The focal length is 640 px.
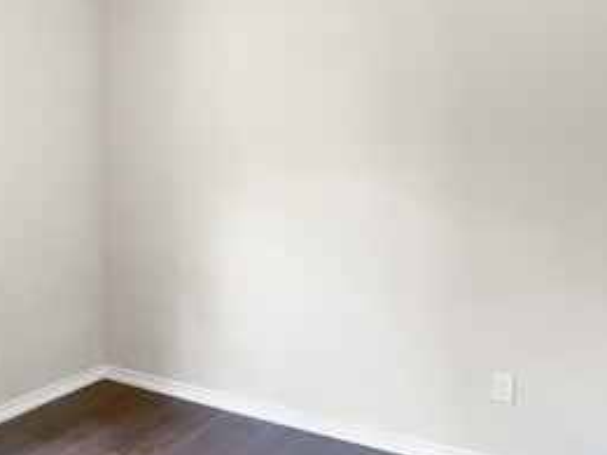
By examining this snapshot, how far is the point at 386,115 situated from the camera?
3159mm

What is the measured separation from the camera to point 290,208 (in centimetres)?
337

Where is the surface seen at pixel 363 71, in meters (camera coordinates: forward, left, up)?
(3.19, -0.24, 0.74)

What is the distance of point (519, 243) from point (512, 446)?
2.84 ft

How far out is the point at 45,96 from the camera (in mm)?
3340

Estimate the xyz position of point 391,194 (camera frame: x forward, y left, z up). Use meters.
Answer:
(3.17, -0.36, 0.15)

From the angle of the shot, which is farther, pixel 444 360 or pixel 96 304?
pixel 96 304

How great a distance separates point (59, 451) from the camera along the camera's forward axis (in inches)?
112

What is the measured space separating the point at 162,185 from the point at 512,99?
1.81m

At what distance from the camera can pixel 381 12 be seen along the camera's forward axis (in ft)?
10.3

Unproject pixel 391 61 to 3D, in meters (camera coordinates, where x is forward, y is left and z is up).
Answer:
(3.13, -0.36, 0.76)

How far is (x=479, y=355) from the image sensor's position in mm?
3081

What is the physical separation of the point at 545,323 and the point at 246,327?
1.38 metres

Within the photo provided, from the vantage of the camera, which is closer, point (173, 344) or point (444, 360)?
point (444, 360)

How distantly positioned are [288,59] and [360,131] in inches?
21.1

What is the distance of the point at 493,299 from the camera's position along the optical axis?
304cm

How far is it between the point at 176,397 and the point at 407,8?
2.37 m

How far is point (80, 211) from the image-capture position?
3665mm

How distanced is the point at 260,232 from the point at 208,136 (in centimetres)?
61

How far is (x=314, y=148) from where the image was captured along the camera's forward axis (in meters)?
3.31
